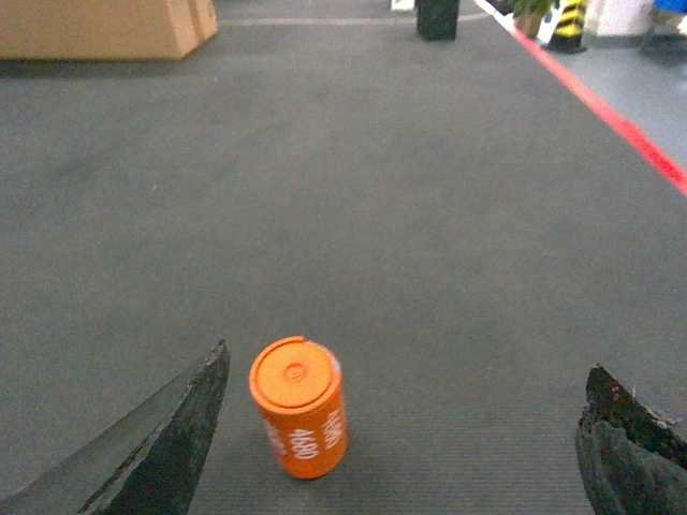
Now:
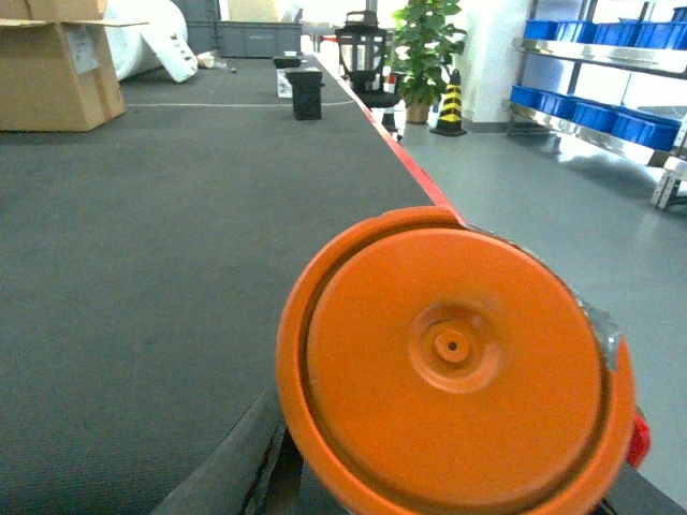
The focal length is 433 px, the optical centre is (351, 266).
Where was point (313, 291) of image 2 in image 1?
moved
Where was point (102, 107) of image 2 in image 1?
[194, 28]
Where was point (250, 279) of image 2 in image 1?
[439, 321]
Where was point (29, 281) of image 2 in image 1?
[131, 302]
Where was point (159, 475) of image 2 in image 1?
out of view
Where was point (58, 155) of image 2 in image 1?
[150, 92]
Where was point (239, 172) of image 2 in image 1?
[372, 120]
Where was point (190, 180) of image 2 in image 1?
[312, 133]
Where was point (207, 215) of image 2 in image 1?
[347, 191]
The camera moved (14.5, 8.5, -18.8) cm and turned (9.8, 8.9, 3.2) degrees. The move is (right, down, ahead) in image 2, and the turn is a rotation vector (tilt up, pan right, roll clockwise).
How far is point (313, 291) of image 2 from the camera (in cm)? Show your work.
In image 1: it moved, so can't triangulate
Depth ~ 6.7 cm
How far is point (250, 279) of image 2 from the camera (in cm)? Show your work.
In image 1: (439, 321)
Lens distortion: small
With the camera's turn undone = (439, 321) rotated by (-9.8, -8.9, -3.2) degrees = (377, 394)
Parallax in x = 377 - 250 = 127 px
Pixels from centre = 377 - 351 = 26 px
Depth = (focal length * move right - pixels from centre * move ahead) / parallax = (433 * 14.5 - 26 * (-18.8)) / 127 = (6278.5 - (-488.8)) / 127 = 6767.3 / 127 = 53.3 cm
